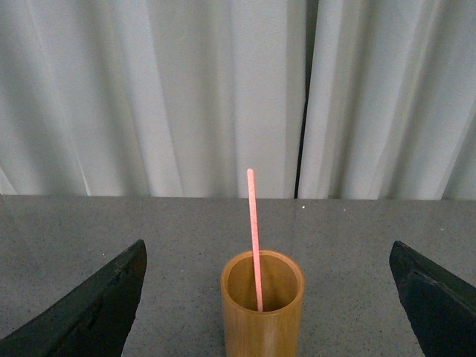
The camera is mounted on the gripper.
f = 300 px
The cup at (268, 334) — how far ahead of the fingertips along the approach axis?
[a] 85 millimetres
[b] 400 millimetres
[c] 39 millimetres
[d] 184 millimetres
a
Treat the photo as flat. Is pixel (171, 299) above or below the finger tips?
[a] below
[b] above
a
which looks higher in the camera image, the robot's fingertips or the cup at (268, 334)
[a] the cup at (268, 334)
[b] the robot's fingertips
b
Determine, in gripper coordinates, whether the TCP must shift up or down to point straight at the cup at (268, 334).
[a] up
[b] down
b
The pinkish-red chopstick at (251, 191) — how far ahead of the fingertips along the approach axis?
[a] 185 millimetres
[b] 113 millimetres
a
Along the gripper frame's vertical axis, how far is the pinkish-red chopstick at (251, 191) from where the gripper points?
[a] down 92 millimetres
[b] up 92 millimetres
a
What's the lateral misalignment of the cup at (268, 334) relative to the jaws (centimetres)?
Right 1.9 centimetres
